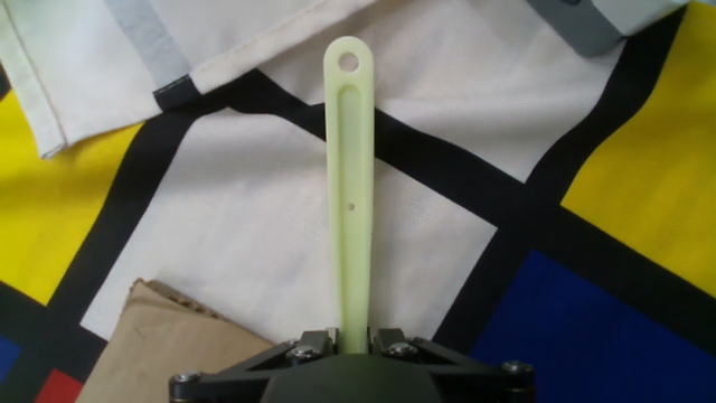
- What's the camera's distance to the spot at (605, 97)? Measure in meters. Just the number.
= 0.201
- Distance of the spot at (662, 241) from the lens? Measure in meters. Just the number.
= 0.200
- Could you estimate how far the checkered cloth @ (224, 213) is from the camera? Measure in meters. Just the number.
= 0.200
